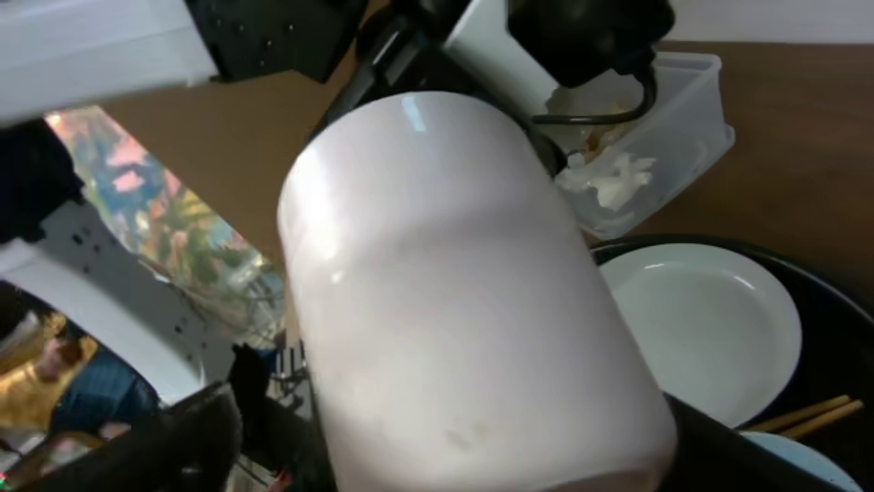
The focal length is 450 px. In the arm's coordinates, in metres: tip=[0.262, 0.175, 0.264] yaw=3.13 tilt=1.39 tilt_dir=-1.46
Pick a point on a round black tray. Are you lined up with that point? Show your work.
Round black tray: pixel (836, 364)
Going straight down, the gripper lands at: (432, 408)
Offset right in the picture: about 0.146 m
Offset up in the picture: about 0.135 m
Picture right, in the arm's axes = (cos(yaw), sin(yaw)) = (cos(3.13), sin(3.13)) = (-1.000, 0.012)
Picture up, in the arm's axes = (-sin(yaw), cos(yaw)) = (-0.012, -1.000)
Move = offset right * picture right + offset up * picture up = 0.146 * (-1.000, 0.012) + 0.135 * (-0.012, -1.000) = (-0.148, -0.133) m
New position = tip + move = (0.262, 0.175) + (-0.148, -0.133) = (0.114, 0.042) m
Distance to move = sqrt((-0.148)^2 + (-0.133)^2) = 0.199 m
Lined up (within 0.02 m)? 0.199 >= 0.02, so no
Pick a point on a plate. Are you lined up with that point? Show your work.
Plate: pixel (705, 305)
Going straight down, the gripper lands at: (432, 408)
Offset right in the picture: about 0.099 m
Offset up in the picture: about 0.212 m
Picture right, in the arm's axes = (cos(yaw), sin(yaw)) = (cos(3.13), sin(3.13)) = (-1.000, 0.012)
Picture up, in the arm's axes = (-sin(yaw), cos(yaw)) = (-0.012, -1.000)
Move = offset right * picture right + offset up * picture up = 0.099 * (-1.000, 0.012) + 0.212 * (-0.012, -1.000) = (-0.102, -0.211) m
New position = tip + move = (0.262, 0.175) + (-0.102, -0.211) = (0.160, -0.036) m
Distance to move = sqrt((-0.102)^2 + (-0.211)^2) = 0.234 m
Lined up (within 0.02 m)? 0.234 >= 0.02, so no
